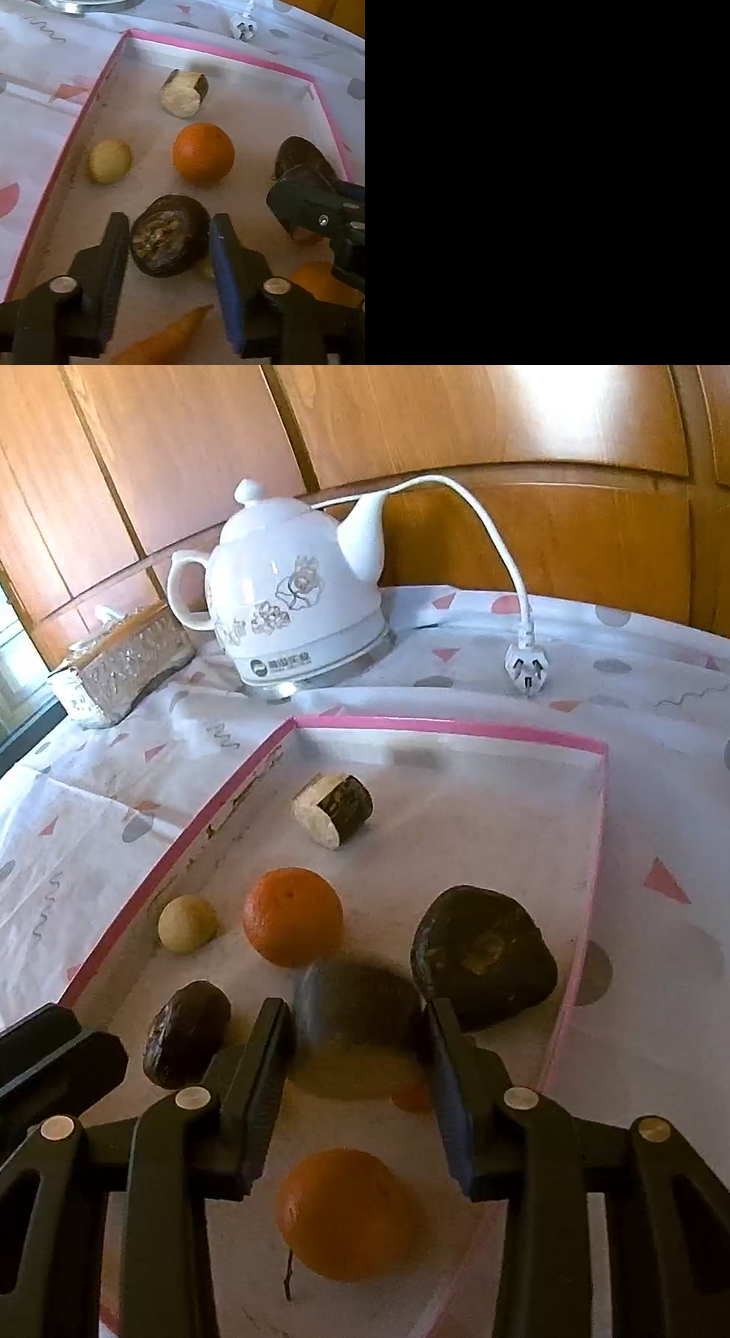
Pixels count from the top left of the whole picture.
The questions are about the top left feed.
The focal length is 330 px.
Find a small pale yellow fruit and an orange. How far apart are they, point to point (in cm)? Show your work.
Small pale yellow fruit: at (110, 162), depth: about 18.8 cm
Orange: at (203, 154), depth: about 19.1 cm
Gap in the image plane: about 5.4 cm
Depth gap = 19.1 - 18.8 = 0.3 cm
Distance = sqrt(gap in the image plane^2 + depth gap^2) = sqrt(5.4^2 + 0.3^2) = 5.4 cm
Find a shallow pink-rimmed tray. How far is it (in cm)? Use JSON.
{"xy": [207, 51], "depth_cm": 29.7}
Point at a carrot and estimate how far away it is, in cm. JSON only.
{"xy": [157, 349], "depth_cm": 11.8}
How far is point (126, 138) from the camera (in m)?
0.23
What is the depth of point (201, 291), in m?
0.16
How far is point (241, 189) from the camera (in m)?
0.21
